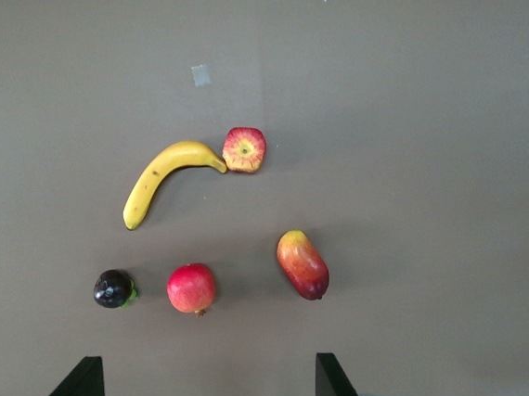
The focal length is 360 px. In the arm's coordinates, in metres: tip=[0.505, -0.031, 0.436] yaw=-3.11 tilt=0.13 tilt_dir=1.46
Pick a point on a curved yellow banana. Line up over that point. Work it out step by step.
Curved yellow banana: at (160, 176)
Going straight down, the gripper lands at: (233, 207)
Error right in the picture ~ -0.110 m
Error up in the picture ~ 0.056 m
Picture right, in the arm's axes = (cos(yaw), sin(yaw)) = (cos(-3.11), sin(-3.11)) = (-1.000, -0.032)
Picture up, in the arm's axes = (-sin(yaw), cos(yaw)) = (0.032, -1.000)
Move = error right * picture right + error up * picture up = -0.110 * (-1.000, -0.032) + 0.056 * (0.032, -1.000) = (0.112, -0.052) m
New position = tip + move = (0.505, -0.031) + (0.112, -0.052) = (0.617, -0.083) m
Length of the move = sqrt(0.112**2 + (-0.052)**2) = 0.123 m
Lined up already (within 0.02 m)? 0.123 >= 0.02, so no
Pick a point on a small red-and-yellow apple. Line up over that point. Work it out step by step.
Small red-and-yellow apple: at (244, 149)
Going straight down, the gripper lands at: (233, 207)
Error right in the picture ~ 0.019 m
Error up in the picture ~ 0.093 m
Picture right, in the arm's axes = (cos(yaw), sin(yaw)) = (cos(-3.11), sin(-3.11)) = (-1.000, -0.032)
Picture up, in the arm's axes = (-sin(yaw), cos(yaw)) = (0.032, -1.000)
Move = error right * picture right + error up * picture up = 0.019 * (-1.000, -0.032) + 0.093 * (0.032, -1.000) = (-0.016, -0.094) m
New position = tip + move = (0.505, -0.031) + (-0.016, -0.094) = (0.489, -0.125) m
Length of the move = sqrt((-0.016)**2 + (-0.094)**2) = 0.095 m
Lined up already (within 0.02 m)? 0.095 >= 0.02, so no
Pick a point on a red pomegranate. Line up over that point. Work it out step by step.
Red pomegranate: at (191, 287)
Going straight down, the gripper lands at: (233, 207)
Error right in the picture ~ -0.066 m
Error up in the picture ~ -0.114 m
Picture right, in the arm's axes = (cos(yaw), sin(yaw)) = (cos(-3.11), sin(-3.11)) = (-1.000, -0.032)
Picture up, in the arm's axes = (-sin(yaw), cos(yaw)) = (0.032, -1.000)
Move = error right * picture right + error up * picture up = -0.066 * (-1.000, -0.032) + (-0.114) * (0.032, -1.000) = (0.062, 0.116) m
New position = tip + move = (0.505, -0.031) + (0.062, 0.116) = (0.567, 0.085) m
Length of the move = sqrt(0.062**2 + 0.116**2) = 0.132 m
Lined up already (within 0.02 m)? 0.132 >= 0.02, so no
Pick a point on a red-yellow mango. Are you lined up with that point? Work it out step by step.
Red-yellow mango: at (303, 264)
Going straight down, the gripper lands at: (233, 207)
Error right in the picture ~ 0.107 m
Error up in the picture ~ -0.084 m
Picture right, in the arm's axes = (cos(yaw), sin(yaw)) = (cos(-3.11), sin(-3.11)) = (-1.000, -0.032)
Picture up, in the arm's axes = (-sin(yaw), cos(yaw)) = (0.032, -1.000)
Move = error right * picture right + error up * picture up = 0.107 * (-1.000, -0.032) + (-0.084) * (0.032, -1.000) = (-0.110, 0.081) m
New position = tip + move = (0.505, -0.031) + (-0.110, 0.081) = (0.395, 0.050) m
Length of the move = sqrt((-0.110)**2 + 0.081**2) = 0.137 m
Lined up (within 0.02 m)? 0.137 >= 0.02, so no
